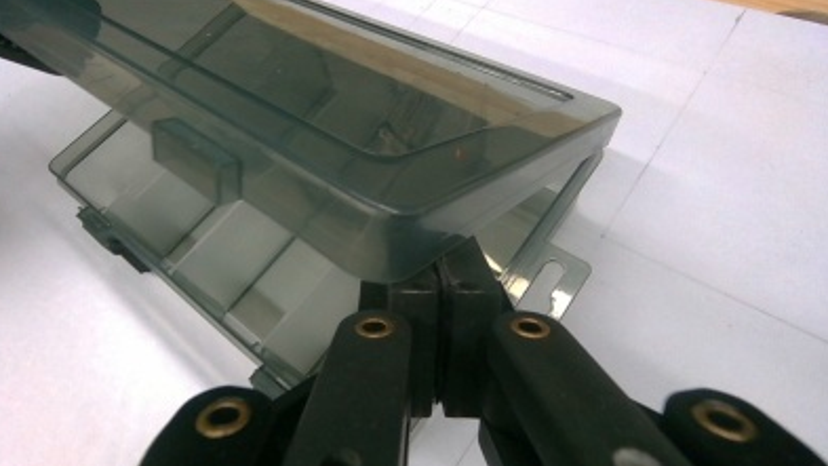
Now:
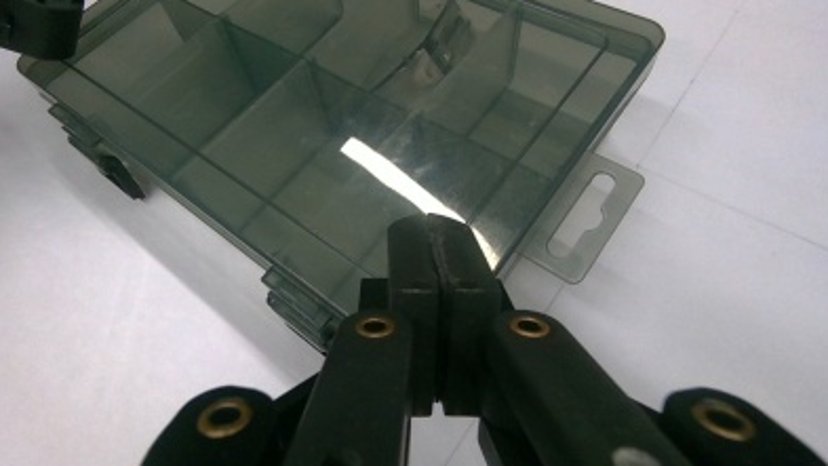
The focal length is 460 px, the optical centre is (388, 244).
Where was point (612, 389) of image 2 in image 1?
on the gripper
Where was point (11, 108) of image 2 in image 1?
[36, 182]
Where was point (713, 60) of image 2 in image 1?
[680, 123]
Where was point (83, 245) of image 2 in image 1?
[97, 316]
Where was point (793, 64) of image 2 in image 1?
[757, 127]
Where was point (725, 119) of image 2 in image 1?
[690, 185]
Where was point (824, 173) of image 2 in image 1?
[783, 242]
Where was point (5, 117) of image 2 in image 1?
[31, 191]
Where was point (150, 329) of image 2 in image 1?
[155, 398]
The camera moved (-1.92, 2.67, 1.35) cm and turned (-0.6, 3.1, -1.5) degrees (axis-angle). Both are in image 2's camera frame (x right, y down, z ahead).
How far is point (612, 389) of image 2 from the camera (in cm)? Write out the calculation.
Same point in image 1: it moves with the camera, so can't triangulate
Depth by eye ≈ 5.9 cm
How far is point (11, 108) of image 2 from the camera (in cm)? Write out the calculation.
Same point in image 1: (36, 182)
Lens distortion: small
Corrected for the turn = (36, 182) rotated by (0.6, -3.1, 1.5) degrees = (-4, 164)
Parallax in y = 164 − 108 = 56 px
Pixels from centre = 164 − 244 = -80 px
Depth = (focal length × move down − pixels from centre × move ahead) / parallax = (460 × 2.67 − (-80) × 1.35) / 56 = (1228.2 − (-108)) / 56 = 1336.2 / 56 = 23.9 cm
